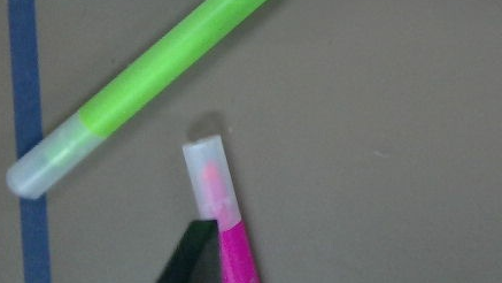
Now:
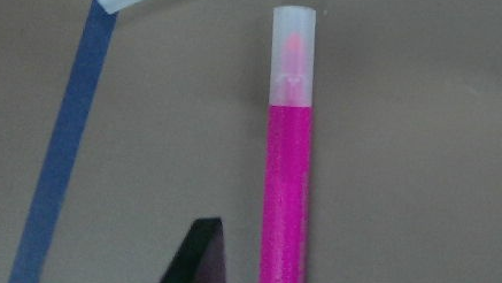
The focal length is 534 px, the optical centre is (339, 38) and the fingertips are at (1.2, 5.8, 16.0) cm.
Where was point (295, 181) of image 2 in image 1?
out of view
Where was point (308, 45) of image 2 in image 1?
[222, 171]
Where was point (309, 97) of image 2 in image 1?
[238, 213]
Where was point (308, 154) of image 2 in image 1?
[252, 260]
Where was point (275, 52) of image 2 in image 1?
[195, 186]
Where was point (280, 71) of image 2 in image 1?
[205, 202]
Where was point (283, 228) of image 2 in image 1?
out of view
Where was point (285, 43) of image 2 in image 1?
[201, 176]
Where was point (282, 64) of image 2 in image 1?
[204, 196]
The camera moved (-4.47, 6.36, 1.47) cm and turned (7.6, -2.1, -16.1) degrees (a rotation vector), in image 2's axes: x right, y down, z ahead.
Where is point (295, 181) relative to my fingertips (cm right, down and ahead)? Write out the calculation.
Same point in image 1: out of view, so can't triangulate
Depth by eye ≈ 18.4 cm
Right of the camera = (x - centre x) * depth / focal length = (295 - 339) * 18.4 / 534 = -1.5 cm
Down from the camera = (y - centre y) * depth / focal length = (181 - 38) * 18.4 / 534 = 4.9 cm
From the fingertips = (right, down, depth) - fingertips = (-1.5, 4.9, 18.4) - (1.2, 5.8, 16.0) = (-2.7, -0.9, 2.4) cm
If I closed now, would that point be between the fingertips? no
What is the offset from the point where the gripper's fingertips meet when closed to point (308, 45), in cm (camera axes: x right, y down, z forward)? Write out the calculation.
Same point in image 1: (222, 171)
Lens distortion: small
With the camera's turn undone = (222, 171) rotated by (-7.6, 2.1, 16.1) degrees = (195, 210)
Parallax in y = 210 - 45 = 165 px
Pixels from centre = 210 - 38 = 172 px
Depth = (focal length * move down - pixels from centre * move ahead) / parallax = (534 * 6.36 - 172 * 1.47) / 165 = (3396.24 - 252.84) / 165 = 3143.4 / 165 = 19.1 cm
Right of the camera = (x - centre x) * depth / focal length = (308 - 339) * 19.1 / 534 = -1.1 cm
Down from the camera = (y - centre y) * depth / focal length = (45 - 38) * 19.1 / 534 = 0.3 cm
From the fingertips = (right, down, depth) - fingertips = (-1.1, 0.3, 19.1) - (1.2, 5.8, 16.0) = (-2.3, -5.5, 3.1) cm
If I closed now, would that point be between the fingertips? no
